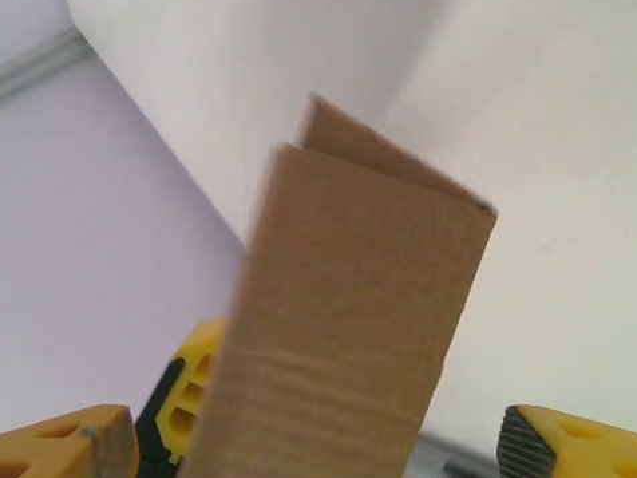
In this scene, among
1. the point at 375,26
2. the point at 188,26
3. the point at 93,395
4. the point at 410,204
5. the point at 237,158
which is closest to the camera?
the point at 410,204

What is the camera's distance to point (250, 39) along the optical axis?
1.162 ft

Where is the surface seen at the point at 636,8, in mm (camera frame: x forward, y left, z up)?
(153, -94, 68)

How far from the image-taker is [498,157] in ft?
0.778

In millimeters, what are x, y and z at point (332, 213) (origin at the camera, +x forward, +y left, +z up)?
(86, -2, 4)

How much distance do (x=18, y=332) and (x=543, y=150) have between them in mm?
695

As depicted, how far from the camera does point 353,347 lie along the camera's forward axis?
0.305 ft

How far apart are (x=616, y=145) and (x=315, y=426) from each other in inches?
6.08

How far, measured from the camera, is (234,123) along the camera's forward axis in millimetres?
480

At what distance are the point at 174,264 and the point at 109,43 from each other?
30.5cm

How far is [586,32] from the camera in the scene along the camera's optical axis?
6.65 inches

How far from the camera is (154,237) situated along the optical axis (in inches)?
29.35

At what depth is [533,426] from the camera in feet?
0.266

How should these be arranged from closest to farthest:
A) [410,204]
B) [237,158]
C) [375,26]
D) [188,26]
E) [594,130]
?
[410,204]
[594,130]
[375,26]
[188,26]
[237,158]

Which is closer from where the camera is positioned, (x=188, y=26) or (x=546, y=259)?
(x=546, y=259)

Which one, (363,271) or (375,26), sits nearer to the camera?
(363,271)

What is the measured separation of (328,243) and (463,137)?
0.593 feet

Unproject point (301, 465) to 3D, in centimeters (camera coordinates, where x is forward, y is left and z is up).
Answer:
(10.0, 0.3, -4.3)

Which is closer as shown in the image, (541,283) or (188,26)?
(541,283)

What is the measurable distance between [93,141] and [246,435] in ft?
2.480

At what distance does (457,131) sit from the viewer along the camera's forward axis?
24.8 cm

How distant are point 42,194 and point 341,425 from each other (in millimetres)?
743

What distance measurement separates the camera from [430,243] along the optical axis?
8.9 cm
